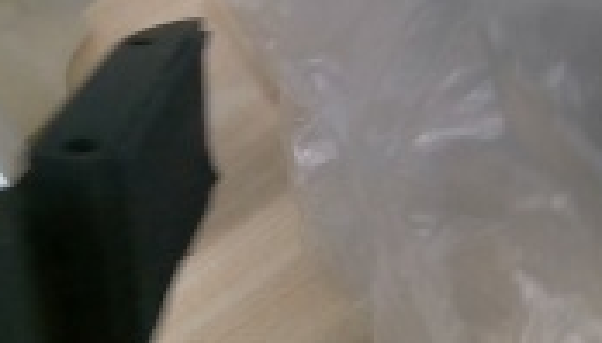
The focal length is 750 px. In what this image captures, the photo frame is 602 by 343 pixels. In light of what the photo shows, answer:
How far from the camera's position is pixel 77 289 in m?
0.08

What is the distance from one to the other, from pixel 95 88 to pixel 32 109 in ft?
0.29

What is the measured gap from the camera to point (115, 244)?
0.254 feet

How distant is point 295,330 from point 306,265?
0.01m

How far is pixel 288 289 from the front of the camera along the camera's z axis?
17.5cm

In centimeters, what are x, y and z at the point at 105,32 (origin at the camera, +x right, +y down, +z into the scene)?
(-4.9, -3.5, 19.1)

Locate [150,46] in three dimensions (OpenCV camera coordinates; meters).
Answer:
(-0.020, -0.017, 0.099)

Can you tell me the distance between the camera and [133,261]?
0.256 ft

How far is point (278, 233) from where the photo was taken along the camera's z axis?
0.583 feet

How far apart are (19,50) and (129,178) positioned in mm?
79

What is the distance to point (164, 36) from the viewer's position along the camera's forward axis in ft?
0.33

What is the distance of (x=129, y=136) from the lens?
80 millimetres

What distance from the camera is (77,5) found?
0.428 ft

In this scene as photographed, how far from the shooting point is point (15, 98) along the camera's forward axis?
0.16 meters

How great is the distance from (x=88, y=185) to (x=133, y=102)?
0.51 inches

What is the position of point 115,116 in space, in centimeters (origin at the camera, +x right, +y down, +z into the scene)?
(-2.0, -0.6, 8.3)
